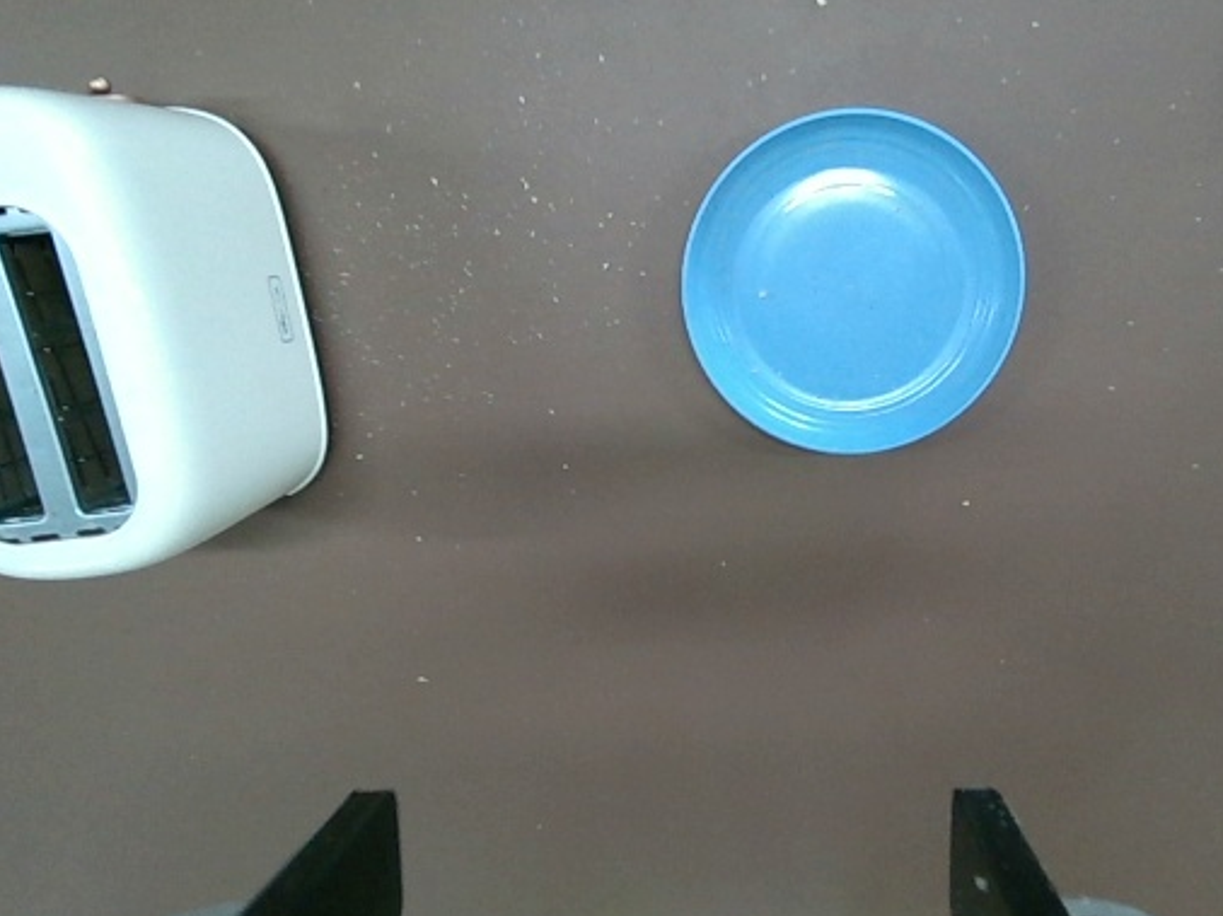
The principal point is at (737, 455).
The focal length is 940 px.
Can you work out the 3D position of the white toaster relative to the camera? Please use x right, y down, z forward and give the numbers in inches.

(-10.6, -0.9, 16.5)

